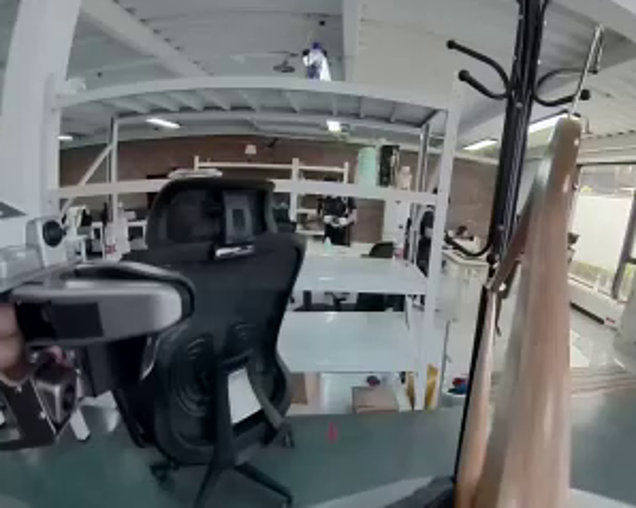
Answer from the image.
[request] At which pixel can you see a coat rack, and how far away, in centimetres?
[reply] (519, 39), 53 centimeters
